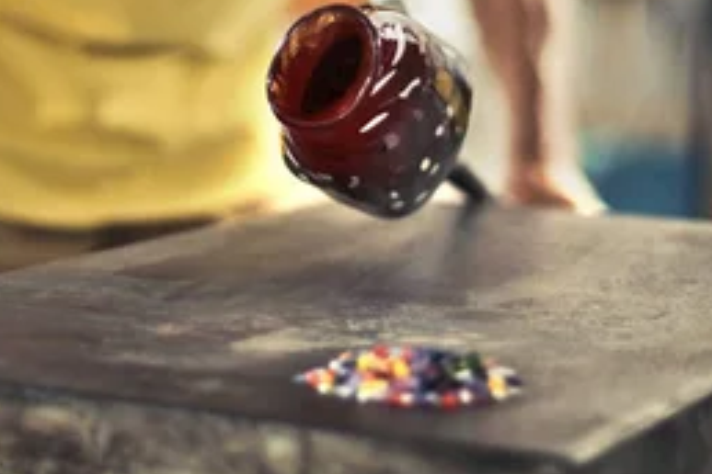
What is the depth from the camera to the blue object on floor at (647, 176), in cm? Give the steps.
Opposite edges: (585, 169), (695, 169)
Physical size parallel to the image plane ~ 29.0 cm
Apparent size = 695 - 585 = 110 px
Focal length ~ 2270 px
Distance from the camera = focal length * physical size / apparent size = 2270 * 29.0 / 110 = 598.5 cm
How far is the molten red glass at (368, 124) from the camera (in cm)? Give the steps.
Opposite edges: (368, 2), (368, 214)
Physical size parallel to the image plane ~ 15.9 cm
Apparent size = 214 - 2 = 212 px
Distance from the camera = focal length * physical size / apparent size = 2270 * 15.9 / 212 = 170.2 cm
